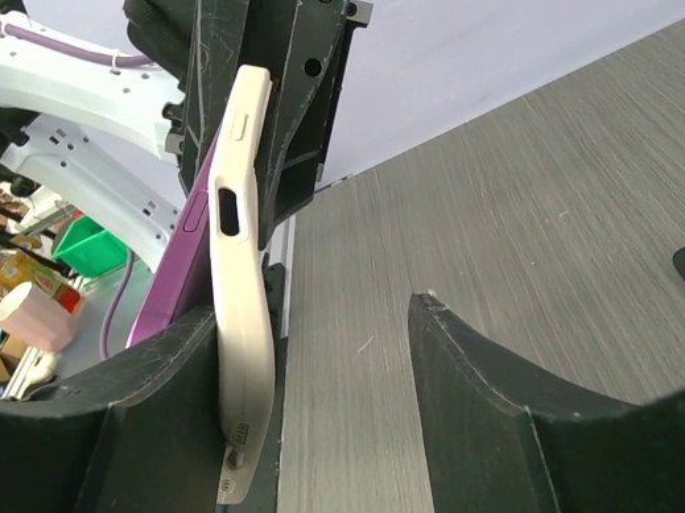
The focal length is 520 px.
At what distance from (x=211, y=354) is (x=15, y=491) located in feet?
0.202

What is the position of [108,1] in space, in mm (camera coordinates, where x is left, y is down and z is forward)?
(314, -343, 674)

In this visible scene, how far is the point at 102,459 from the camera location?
0.199ft

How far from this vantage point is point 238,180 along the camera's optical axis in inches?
5.67

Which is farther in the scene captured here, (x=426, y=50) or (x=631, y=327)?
(x=426, y=50)

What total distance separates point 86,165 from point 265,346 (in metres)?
0.427

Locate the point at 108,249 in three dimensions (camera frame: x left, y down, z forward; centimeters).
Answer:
(43.7, -1.2, 95.7)

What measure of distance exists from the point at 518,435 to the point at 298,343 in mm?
547

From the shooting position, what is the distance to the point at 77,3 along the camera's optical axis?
0.675 m

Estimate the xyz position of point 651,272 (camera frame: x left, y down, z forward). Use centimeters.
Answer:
(-26.2, 1.3, 43.9)

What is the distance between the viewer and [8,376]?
2615mm

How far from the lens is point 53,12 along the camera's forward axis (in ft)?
2.241

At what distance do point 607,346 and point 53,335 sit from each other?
811 millimetres

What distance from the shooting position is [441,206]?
2.072ft

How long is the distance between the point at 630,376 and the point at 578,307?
0.075 m

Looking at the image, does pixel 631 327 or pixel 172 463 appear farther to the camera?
pixel 631 327

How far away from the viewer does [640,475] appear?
0.145 feet

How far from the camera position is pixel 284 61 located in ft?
0.715

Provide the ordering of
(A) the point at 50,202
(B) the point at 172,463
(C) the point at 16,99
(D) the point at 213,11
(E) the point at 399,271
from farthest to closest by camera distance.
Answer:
(A) the point at 50,202, (E) the point at 399,271, (C) the point at 16,99, (D) the point at 213,11, (B) the point at 172,463

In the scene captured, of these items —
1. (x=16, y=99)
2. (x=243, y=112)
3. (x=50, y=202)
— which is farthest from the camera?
(x=50, y=202)

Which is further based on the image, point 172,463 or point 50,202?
point 50,202

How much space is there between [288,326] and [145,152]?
1.338ft

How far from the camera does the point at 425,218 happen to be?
0.631 m
